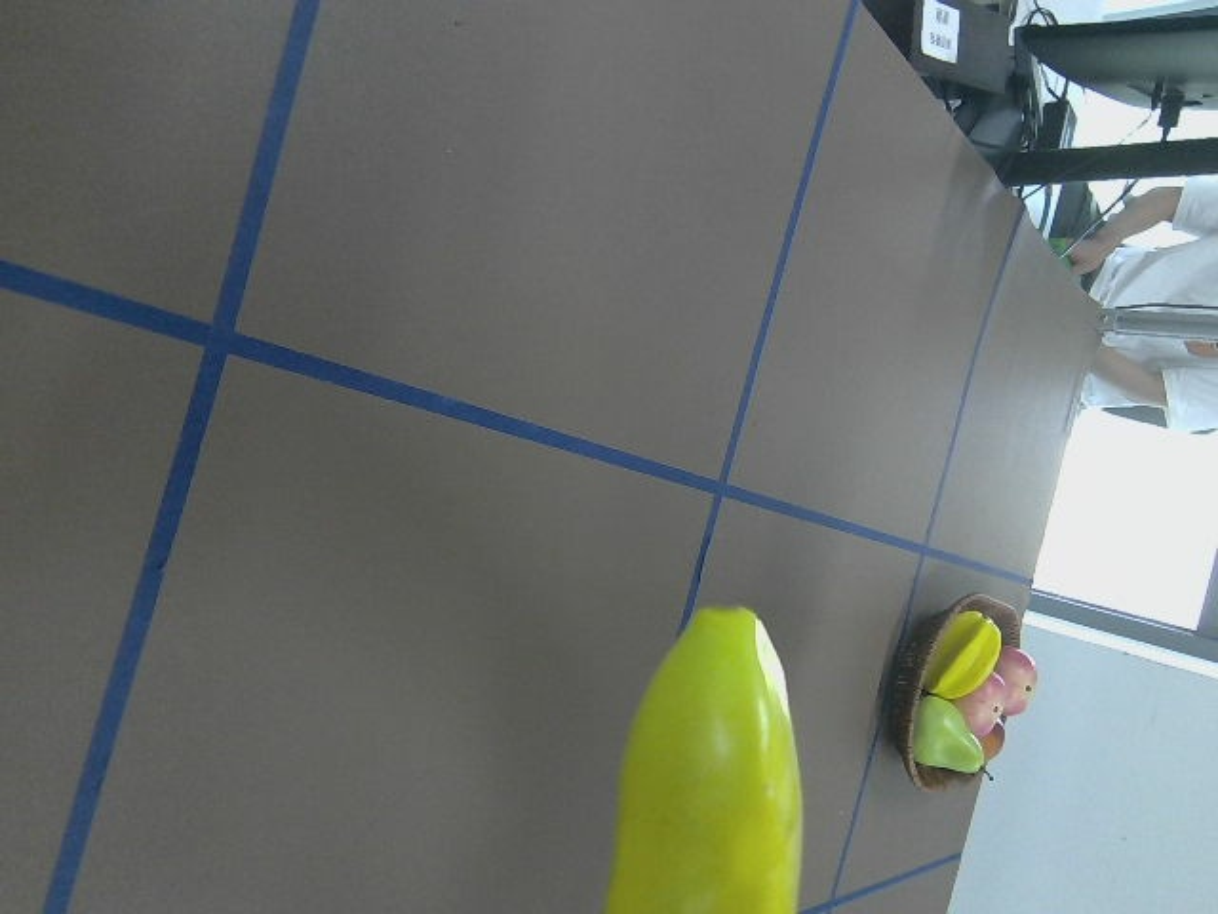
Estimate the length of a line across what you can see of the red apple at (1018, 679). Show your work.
True size ≈ 7.8 cm
Opposite edges: (1010, 645), (1025, 708)
Size in the image = √((1025 − 1010)² + (708 − 645)²) = 65 px
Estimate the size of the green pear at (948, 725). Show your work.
True size ≈ 7.2 cm
Opposite edges: (948, 701), (948, 768)
Size in the image = 768 − 701 = 67 px
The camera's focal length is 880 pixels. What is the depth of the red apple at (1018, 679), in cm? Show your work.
Distance = focal length × true size ÷ size in the image = 880 × 7.8 ÷ 65 = 105.6 cm
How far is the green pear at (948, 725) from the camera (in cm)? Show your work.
Distance = focal length × true size ÷ size in the image = 880 × 7.2 ÷ 67 = 94.6 cm
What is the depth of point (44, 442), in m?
0.345
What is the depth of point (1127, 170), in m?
1.012
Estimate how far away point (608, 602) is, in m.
0.604
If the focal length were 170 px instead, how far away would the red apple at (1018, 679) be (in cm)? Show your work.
Distance = focal length × true size ÷ size in the image = 170 × 7.8 ÷ 65 = 20.4 cm
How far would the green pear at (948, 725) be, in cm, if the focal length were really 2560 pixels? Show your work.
Distance = focal length × true size ÷ size in the image = 2560 × 7.2 ÷ 67 = 275.1 cm
